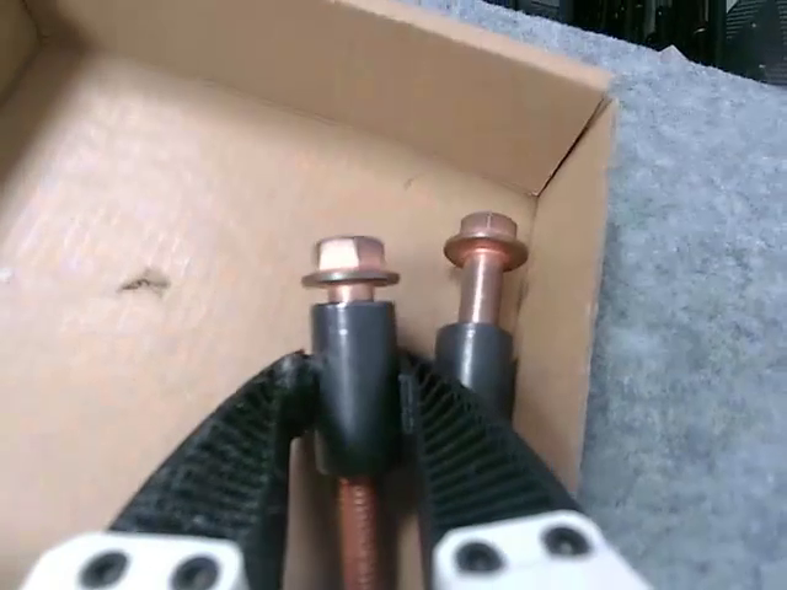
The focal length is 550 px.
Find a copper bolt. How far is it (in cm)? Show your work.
Pixel: (485, 248)
Edges: (458, 311), (501, 216)
Span in the image = √((501 − 458)² + (311 − 216)²) = 104 px
Physical span ≈ 2.6 cm
Distance = focal length × physical span / span in the image = 550 × 2.6 / 104 = 13.8 cm
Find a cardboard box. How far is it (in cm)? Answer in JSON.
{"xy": [187, 140], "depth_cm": 15.3}
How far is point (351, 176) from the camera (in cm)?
15.5
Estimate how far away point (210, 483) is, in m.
0.095
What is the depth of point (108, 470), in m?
0.122
